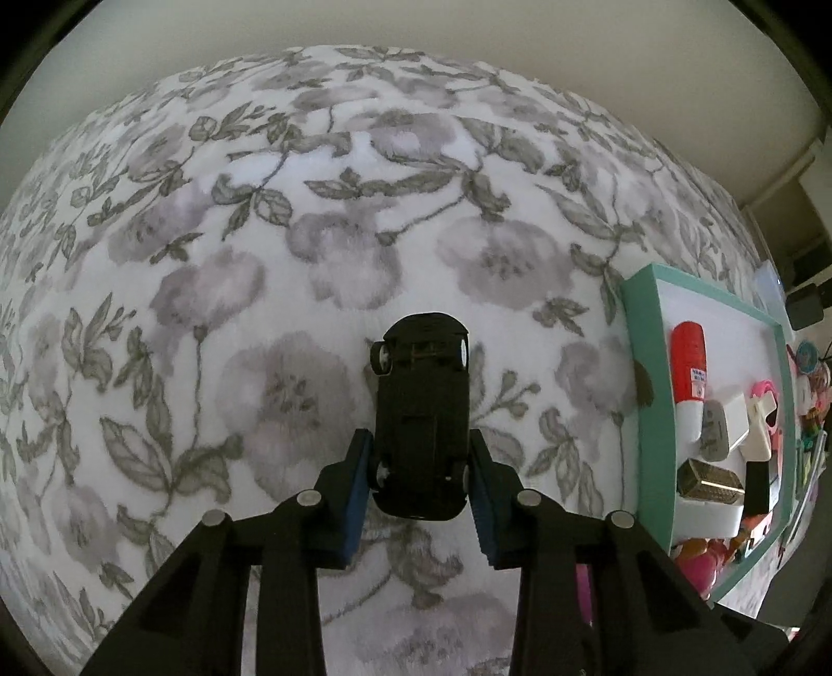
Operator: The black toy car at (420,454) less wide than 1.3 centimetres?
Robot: no
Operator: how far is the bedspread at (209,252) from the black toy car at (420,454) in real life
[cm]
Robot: 14.4
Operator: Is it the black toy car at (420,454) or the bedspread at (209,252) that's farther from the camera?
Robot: bedspread
